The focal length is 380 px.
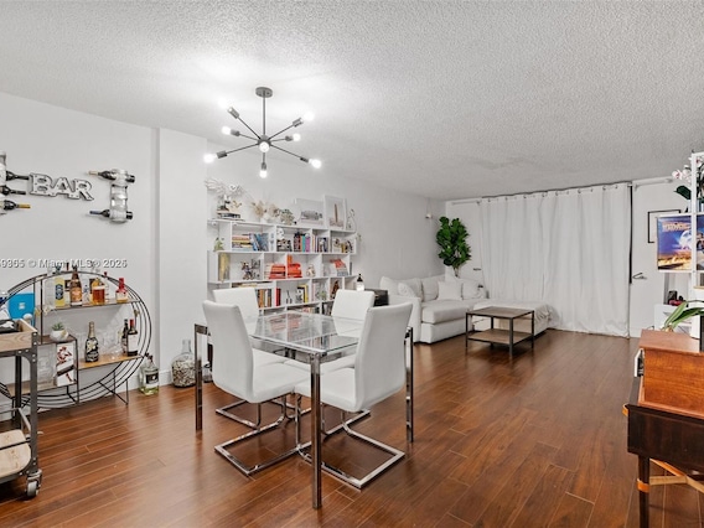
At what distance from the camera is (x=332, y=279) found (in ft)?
17.4

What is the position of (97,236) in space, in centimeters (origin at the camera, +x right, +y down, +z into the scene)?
(-224, -25, 341)

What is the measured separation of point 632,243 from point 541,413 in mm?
4346

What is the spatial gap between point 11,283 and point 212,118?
2.02 meters

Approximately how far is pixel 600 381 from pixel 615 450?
5.12 ft

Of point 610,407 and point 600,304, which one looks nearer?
point 610,407

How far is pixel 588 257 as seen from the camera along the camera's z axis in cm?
616

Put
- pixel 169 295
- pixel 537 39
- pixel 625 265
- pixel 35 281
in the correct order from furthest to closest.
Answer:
pixel 625 265 > pixel 169 295 > pixel 35 281 > pixel 537 39

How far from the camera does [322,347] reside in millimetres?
2065

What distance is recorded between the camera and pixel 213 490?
2066 millimetres

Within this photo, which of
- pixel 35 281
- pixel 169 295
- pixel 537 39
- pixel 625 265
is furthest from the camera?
pixel 625 265

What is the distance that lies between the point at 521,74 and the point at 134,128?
3348 mm

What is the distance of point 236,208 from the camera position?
432 centimetres

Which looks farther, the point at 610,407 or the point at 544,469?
the point at 610,407

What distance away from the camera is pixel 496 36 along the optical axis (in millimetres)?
2038

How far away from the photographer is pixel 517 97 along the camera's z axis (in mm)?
2804

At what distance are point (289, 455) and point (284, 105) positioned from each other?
2.55 metres

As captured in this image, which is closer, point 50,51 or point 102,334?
point 50,51

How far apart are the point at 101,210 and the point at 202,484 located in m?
2.55

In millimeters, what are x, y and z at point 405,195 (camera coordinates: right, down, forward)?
(1004, -1270, 6934)

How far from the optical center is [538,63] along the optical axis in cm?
232

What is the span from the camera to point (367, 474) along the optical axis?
219cm

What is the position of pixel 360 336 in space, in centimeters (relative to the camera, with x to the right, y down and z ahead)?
(5, 42, 222)
